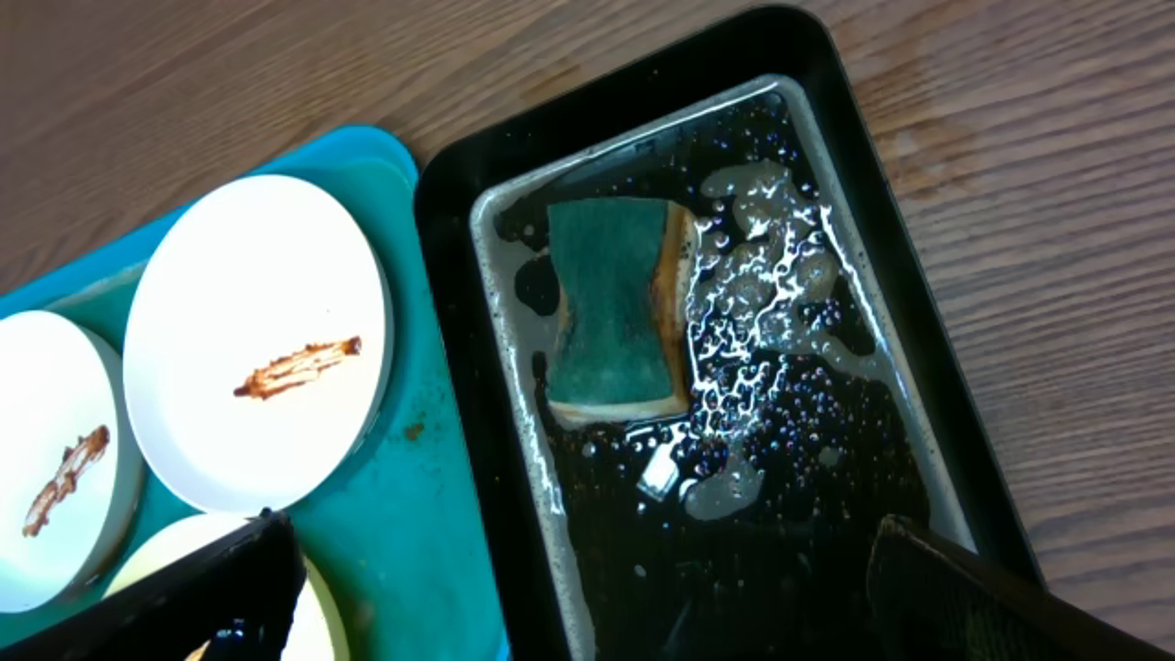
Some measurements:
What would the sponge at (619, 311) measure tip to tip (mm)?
93 mm or so.
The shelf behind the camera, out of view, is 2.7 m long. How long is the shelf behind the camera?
2.7 m
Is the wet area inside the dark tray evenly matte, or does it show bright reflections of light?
It shows bright reflections.
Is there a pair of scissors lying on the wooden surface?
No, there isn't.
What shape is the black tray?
The black tray is rectangular with rounded corners.
